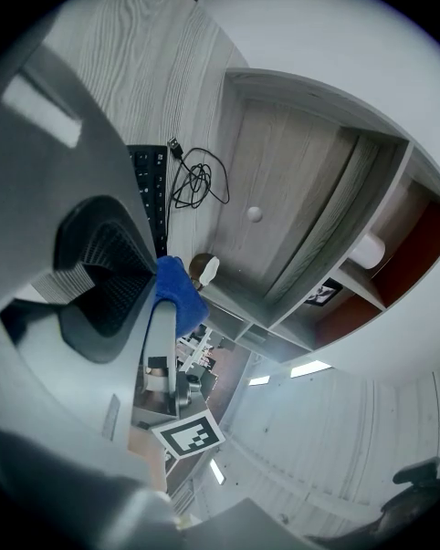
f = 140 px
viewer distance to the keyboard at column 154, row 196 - 15.5 cm
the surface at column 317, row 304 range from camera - 45.0 cm
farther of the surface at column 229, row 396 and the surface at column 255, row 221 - the surface at column 229, row 396
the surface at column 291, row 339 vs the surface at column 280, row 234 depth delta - 6.9 cm
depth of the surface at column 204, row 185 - 27.5 cm
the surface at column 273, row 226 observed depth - 39.1 cm
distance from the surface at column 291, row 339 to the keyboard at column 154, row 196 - 58.7 cm
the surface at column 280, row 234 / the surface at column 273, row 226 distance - 3.4 cm
